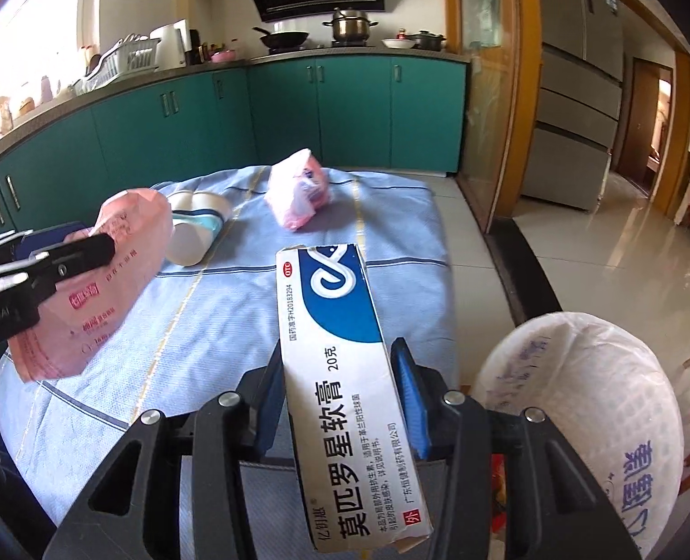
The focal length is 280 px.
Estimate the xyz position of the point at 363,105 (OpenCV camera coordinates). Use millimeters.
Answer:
(109, -999, 1381)

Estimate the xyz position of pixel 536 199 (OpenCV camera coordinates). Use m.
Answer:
(1.228, -0.510, 1.434)

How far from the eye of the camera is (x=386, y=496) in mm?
70

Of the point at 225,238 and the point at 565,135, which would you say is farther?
the point at 565,135

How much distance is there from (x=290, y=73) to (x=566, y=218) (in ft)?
6.168

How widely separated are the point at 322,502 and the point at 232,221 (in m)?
0.323

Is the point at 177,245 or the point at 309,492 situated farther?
the point at 177,245

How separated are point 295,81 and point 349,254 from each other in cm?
166.0

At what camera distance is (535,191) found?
1368 mm

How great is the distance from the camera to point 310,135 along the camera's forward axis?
1.540 m

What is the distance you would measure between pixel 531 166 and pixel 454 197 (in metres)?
0.546

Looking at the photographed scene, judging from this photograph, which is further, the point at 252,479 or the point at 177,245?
the point at 177,245

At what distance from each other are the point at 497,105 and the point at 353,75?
2.651 feet

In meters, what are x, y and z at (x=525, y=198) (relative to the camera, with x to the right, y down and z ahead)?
(1.142, -0.511, 1.442)

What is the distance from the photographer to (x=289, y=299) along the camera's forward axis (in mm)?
119

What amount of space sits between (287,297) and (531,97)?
135.0 cm

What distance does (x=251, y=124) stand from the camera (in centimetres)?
148.3

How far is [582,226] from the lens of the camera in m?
1.247

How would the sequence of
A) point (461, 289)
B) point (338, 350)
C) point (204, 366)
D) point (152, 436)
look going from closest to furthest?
point (152, 436) → point (338, 350) → point (204, 366) → point (461, 289)

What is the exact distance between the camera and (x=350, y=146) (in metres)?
1.567

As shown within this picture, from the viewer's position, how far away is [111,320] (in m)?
0.113

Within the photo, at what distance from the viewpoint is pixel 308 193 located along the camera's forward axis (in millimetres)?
274

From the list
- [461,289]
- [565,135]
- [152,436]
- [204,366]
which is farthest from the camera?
[565,135]
